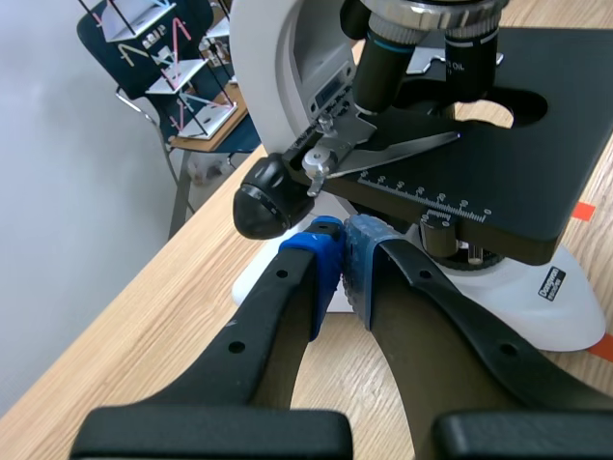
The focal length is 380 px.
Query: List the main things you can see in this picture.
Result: Microscope, gripper fingers, wooden table, chair, wall
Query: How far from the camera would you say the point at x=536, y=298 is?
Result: about 24.6 cm
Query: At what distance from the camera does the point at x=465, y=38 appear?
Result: about 15.6 cm
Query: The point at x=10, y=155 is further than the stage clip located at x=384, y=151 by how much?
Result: about 80.8 cm
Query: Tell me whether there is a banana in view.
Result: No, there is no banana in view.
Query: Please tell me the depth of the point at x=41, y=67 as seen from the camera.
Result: about 108.1 cm
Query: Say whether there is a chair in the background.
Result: Yes, there is a chair in the background.
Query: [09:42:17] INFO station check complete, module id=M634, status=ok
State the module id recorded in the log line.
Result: The module id recorded is M634.
